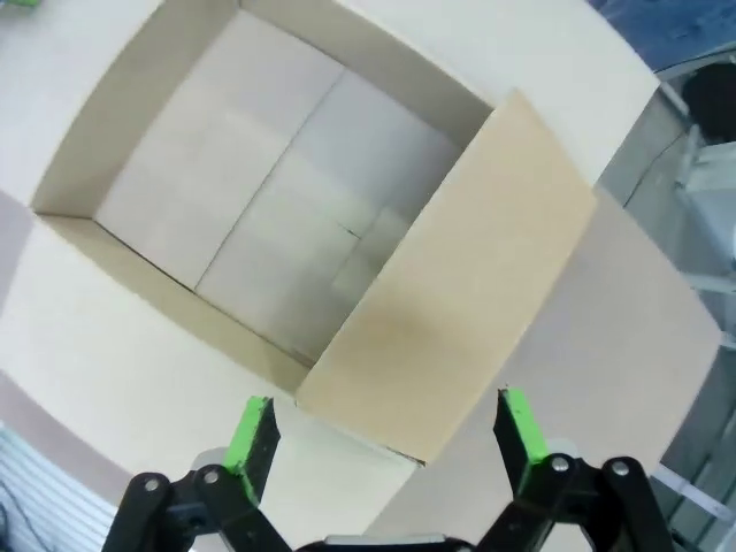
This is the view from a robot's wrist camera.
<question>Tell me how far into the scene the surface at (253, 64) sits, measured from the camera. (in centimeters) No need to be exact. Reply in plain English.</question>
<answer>The surface at (253, 64) appears at a camera distance of 33 centimeters.</answer>
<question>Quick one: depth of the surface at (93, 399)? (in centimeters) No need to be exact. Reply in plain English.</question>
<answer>Along the camera's viewing axis, the surface at (93, 399) is 25 centimeters out.</answer>
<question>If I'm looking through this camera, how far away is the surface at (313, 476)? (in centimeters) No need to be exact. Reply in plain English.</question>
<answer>In camera coordinates, the surface at (313, 476) has a depth of 28 centimeters.</answer>
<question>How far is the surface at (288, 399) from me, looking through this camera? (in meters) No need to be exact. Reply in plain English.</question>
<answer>The camera is separated from the surface at (288, 399) by 0.27 meters.</answer>
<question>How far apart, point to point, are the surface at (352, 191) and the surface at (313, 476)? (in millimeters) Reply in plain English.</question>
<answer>Measured in 3D, the distance from the surface at (352, 191) to the surface at (313, 476) is 237 millimeters.</answer>
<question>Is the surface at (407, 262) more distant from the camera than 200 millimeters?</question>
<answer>yes</answer>
